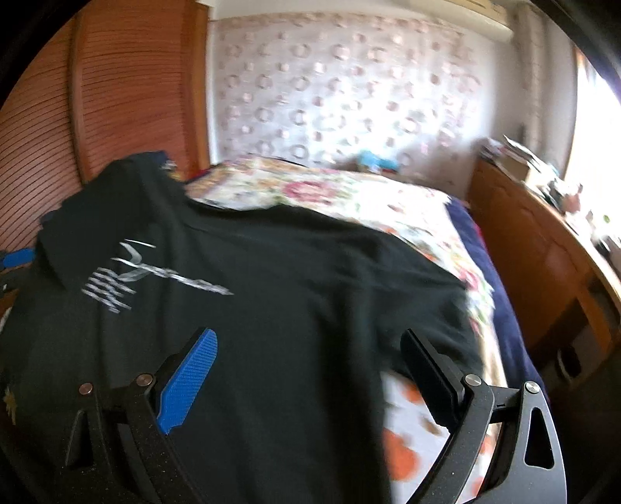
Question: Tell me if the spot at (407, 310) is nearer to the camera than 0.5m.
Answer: Yes.

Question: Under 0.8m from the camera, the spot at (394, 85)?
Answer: No.

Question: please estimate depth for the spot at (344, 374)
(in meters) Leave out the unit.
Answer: 0.178

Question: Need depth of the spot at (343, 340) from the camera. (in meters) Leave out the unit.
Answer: 0.207

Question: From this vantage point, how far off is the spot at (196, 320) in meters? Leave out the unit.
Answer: 0.214

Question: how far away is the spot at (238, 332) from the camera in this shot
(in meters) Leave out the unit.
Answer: 0.208

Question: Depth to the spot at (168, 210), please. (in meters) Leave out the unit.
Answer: 0.340

